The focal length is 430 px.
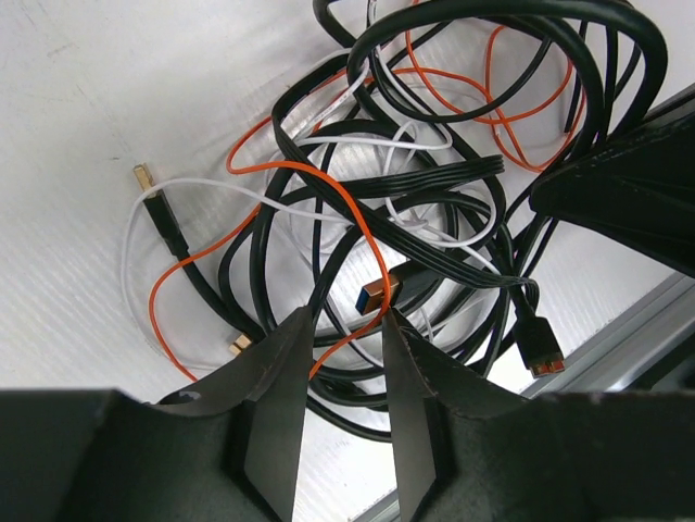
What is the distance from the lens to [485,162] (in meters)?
0.17

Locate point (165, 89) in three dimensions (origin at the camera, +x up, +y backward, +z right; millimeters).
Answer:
(73, -175, -76)

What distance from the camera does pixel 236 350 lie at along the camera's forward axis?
0.20 meters

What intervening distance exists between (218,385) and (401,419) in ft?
0.13

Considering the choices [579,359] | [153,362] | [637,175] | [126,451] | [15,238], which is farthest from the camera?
[579,359]

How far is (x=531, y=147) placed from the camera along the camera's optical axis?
22.4 centimetres

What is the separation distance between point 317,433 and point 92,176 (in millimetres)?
162

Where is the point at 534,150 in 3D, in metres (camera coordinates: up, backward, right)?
(0.062, -0.225, 0.098)

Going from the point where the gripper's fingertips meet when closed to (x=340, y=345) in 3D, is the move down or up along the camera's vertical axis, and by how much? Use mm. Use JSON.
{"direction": "down", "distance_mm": 20}

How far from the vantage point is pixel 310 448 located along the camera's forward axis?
0.741ft

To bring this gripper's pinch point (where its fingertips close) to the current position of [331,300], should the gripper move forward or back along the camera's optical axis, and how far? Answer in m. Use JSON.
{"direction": "forward", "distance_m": 0.048}

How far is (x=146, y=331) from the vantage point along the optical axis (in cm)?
19.1

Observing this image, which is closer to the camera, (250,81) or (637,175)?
(637,175)

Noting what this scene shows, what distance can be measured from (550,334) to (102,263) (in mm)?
195

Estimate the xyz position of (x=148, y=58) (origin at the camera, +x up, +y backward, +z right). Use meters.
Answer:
(0.085, -0.171, -0.082)

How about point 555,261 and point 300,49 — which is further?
point 555,261

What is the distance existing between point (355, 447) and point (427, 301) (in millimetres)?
89

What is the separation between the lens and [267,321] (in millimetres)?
188

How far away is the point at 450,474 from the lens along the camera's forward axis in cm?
5.7

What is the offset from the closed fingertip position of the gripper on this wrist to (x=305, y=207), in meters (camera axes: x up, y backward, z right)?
(0.045, -0.048, -0.019)

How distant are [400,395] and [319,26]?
163mm

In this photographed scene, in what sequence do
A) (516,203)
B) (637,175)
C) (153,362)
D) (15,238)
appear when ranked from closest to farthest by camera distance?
(637,175)
(15,238)
(153,362)
(516,203)

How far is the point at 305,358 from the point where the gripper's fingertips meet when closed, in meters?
0.03

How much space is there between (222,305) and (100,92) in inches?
3.92

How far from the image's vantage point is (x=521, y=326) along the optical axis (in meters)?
0.19

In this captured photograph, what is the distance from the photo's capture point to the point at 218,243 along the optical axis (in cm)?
18.8

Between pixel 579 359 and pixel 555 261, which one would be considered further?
pixel 579 359
